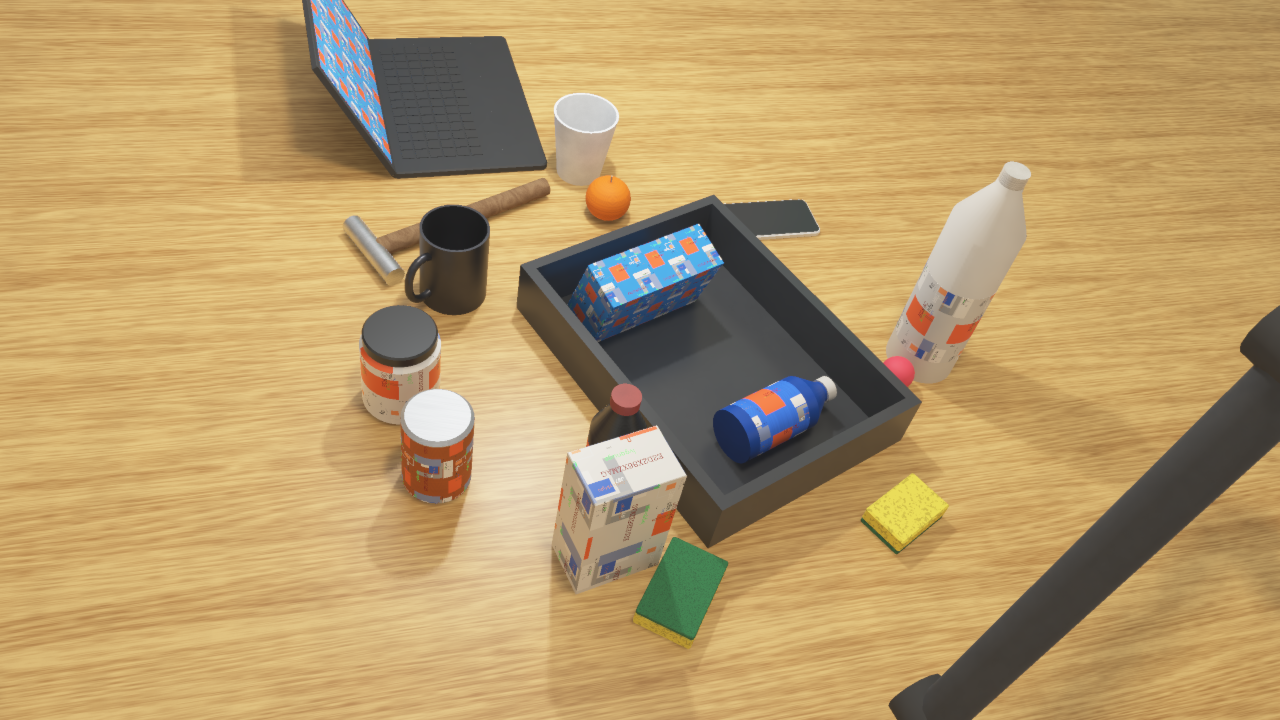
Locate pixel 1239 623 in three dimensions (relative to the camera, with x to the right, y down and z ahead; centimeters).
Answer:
(66.9, 29.4, 120.0)

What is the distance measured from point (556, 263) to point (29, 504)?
0.618 meters

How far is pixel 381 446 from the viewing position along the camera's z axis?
118.1 centimetres

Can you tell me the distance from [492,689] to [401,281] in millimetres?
548

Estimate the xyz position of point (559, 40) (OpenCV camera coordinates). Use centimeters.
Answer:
(-13.1, -51.9, 174.6)

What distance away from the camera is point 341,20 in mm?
1524

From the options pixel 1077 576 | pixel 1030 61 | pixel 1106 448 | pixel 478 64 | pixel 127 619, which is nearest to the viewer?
pixel 1077 576

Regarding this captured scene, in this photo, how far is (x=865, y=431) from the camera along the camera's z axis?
1202 millimetres

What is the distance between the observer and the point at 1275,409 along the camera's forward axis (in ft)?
2.071

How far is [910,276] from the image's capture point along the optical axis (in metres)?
1.499

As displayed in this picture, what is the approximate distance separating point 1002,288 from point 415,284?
31.81 inches

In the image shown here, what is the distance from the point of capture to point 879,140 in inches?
66.92

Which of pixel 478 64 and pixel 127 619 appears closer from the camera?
pixel 127 619

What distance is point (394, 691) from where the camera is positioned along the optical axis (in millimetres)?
1004

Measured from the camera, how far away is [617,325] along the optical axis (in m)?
1.307

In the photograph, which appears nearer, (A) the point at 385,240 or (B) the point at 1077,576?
(B) the point at 1077,576

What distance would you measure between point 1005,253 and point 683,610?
21.01 inches
